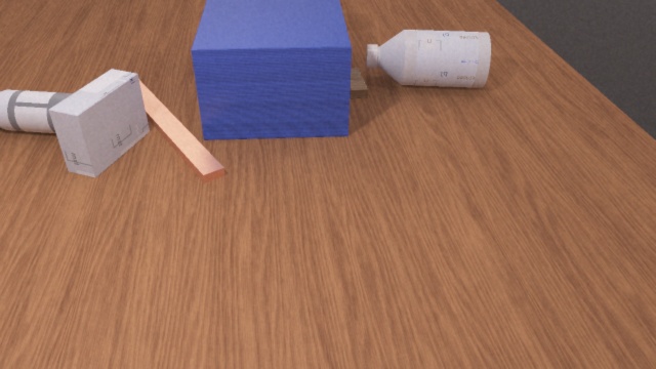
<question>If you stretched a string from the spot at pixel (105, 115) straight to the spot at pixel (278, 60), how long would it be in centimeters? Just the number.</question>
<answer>18.2</answer>
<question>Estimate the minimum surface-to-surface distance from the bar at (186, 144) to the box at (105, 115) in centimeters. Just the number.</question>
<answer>0.9</answer>
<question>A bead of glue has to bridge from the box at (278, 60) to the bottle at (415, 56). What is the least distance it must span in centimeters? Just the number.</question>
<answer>3.5</answer>
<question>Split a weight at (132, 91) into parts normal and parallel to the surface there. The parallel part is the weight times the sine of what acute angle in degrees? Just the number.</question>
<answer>90</answer>
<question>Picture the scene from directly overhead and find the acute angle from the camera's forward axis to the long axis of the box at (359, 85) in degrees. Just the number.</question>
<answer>9</answer>
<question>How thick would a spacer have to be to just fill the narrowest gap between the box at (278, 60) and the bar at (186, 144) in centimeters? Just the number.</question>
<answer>1.1</answer>
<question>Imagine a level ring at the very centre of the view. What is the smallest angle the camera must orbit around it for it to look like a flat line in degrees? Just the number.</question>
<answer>37</answer>
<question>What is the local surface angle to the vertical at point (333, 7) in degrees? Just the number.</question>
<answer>90</answer>
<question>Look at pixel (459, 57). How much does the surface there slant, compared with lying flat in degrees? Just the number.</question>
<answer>63</answer>
